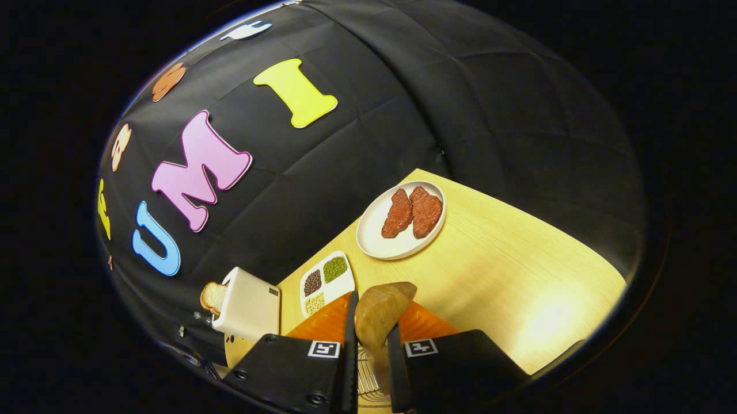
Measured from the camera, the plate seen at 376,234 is 40 cm away.
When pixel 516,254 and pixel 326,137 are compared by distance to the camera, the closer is pixel 516,254.
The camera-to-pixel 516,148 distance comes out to 47 cm.
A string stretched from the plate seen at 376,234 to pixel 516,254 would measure 28 cm.
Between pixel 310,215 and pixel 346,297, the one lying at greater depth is pixel 310,215.
